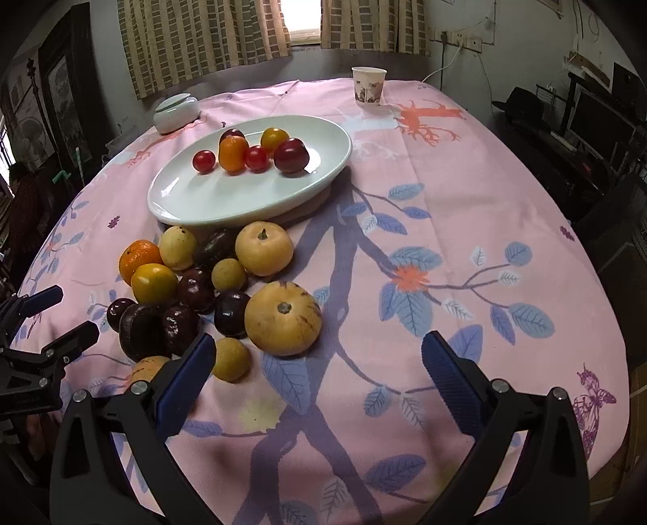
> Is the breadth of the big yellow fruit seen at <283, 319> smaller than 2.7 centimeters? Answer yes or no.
No.
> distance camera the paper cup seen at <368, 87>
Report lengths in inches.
Approximately 15.9 inches.
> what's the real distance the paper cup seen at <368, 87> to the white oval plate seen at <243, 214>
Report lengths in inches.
roughly 16.3 inches
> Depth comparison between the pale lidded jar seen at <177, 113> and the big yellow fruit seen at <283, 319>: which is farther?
My answer is the pale lidded jar.
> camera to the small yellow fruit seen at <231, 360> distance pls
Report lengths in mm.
Approximately 133 millimeters.
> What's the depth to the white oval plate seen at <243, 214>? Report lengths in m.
It's roughly 0.190 meters from the lens.
